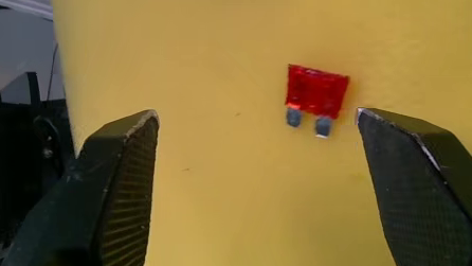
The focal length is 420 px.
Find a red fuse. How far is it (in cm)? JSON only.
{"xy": [318, 91], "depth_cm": 12.1}
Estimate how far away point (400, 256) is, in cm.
8.2
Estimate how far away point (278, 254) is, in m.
0.126
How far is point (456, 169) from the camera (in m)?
0.068
